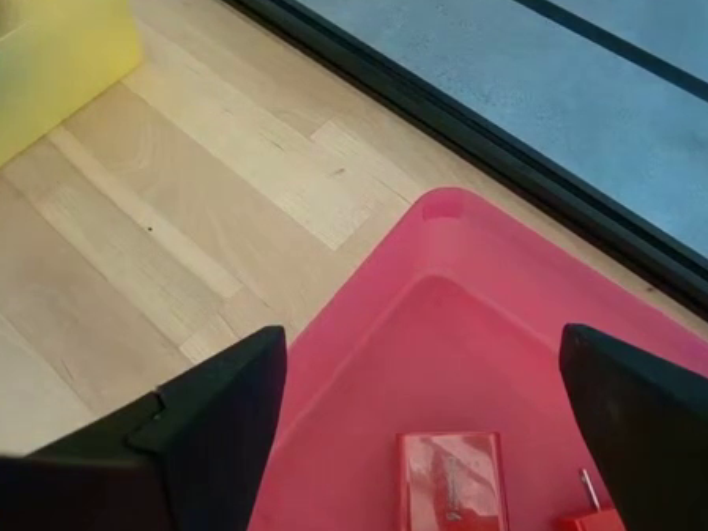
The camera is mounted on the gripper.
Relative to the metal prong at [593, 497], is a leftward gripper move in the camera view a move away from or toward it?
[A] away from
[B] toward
A
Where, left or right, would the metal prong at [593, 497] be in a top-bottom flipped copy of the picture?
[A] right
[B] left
A
